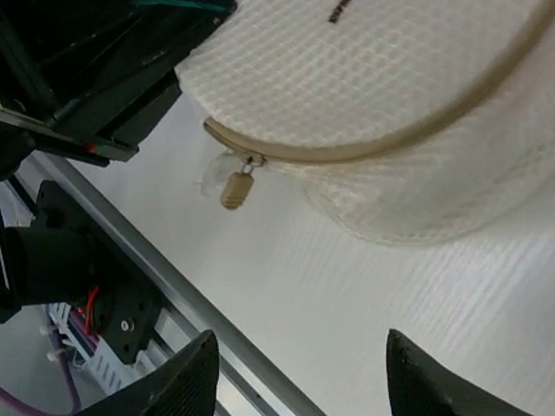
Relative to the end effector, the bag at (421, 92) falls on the right.
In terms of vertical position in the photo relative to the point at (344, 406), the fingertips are further up.
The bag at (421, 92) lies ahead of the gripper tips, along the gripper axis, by 0.07 metres.
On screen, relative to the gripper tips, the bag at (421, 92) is higher.
